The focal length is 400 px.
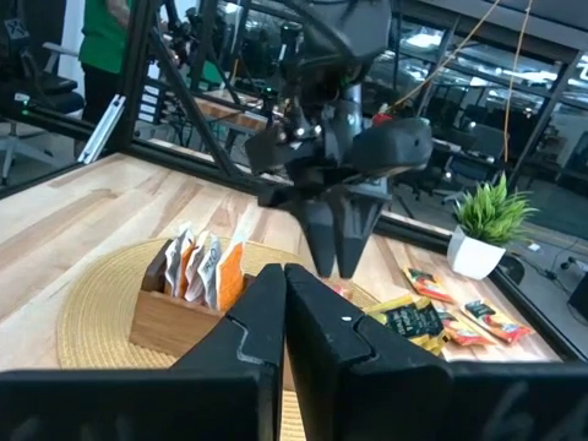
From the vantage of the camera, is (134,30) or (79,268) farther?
(134,30)

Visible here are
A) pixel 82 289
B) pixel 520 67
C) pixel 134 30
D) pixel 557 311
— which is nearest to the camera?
pixel 82 289

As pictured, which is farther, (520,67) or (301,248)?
(520,67)

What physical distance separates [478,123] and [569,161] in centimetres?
102.1

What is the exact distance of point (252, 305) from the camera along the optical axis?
79 millimetres

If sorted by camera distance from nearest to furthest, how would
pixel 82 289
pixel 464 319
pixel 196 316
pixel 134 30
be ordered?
pixel 196 316, pixel 82 289, pixel 464 319, pixel 134 30

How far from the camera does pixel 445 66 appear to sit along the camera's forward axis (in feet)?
13.191

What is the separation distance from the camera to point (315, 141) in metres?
0.321

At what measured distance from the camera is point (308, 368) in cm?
7.9

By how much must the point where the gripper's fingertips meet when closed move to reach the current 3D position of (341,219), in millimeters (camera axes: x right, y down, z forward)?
(38, -19, 219)

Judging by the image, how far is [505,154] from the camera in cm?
422.6

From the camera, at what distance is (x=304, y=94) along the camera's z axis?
0.312m

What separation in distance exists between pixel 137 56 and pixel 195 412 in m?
0.758

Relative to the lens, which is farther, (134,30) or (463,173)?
(463,173)

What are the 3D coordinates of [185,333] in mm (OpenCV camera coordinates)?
(-84, 87, 299)

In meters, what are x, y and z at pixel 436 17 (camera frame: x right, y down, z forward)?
(1.323, -1.898, 3.862)

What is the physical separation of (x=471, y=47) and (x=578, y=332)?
263.6cm

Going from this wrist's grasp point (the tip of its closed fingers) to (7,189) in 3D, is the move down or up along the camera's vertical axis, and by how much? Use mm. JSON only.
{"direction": "up", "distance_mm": 58}

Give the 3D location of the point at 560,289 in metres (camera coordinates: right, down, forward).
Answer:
(2.365, 0.620, 3.797)

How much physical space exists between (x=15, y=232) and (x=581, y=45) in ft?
15.711

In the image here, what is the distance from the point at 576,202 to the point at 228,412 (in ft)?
17.184

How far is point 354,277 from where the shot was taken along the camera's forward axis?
56.8 cm

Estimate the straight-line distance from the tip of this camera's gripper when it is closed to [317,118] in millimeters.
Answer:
232

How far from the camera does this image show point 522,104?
13.404 feet

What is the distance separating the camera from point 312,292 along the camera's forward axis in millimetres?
87

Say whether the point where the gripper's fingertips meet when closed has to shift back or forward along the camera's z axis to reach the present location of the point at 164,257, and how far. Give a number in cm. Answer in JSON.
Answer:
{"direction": "forward", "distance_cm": 18.9}

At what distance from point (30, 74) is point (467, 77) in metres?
4.117
